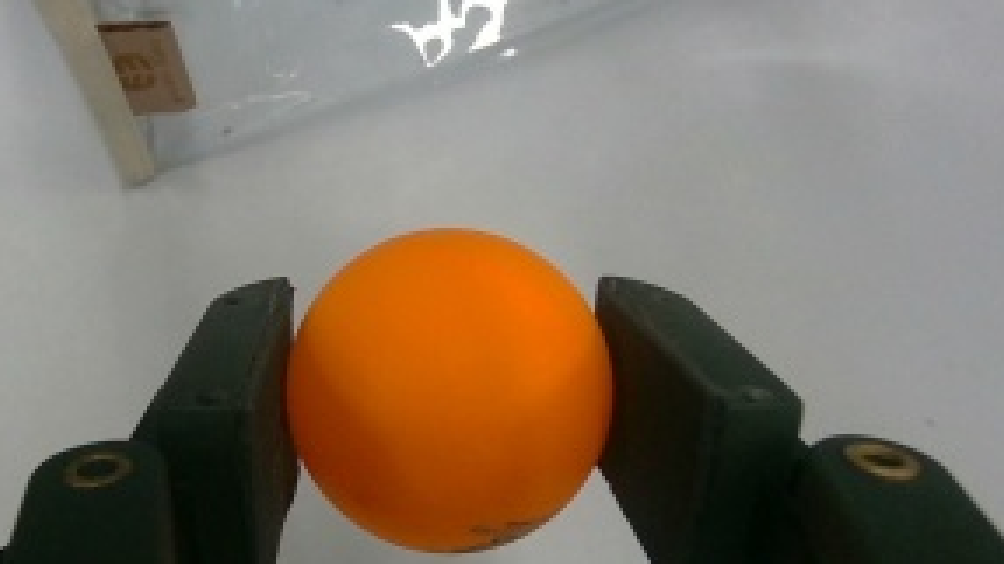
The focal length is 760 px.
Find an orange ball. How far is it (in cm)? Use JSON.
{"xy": [449, 380], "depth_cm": 8.9}
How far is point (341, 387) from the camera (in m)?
0.09
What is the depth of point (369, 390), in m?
0.09
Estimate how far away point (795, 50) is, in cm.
22.1
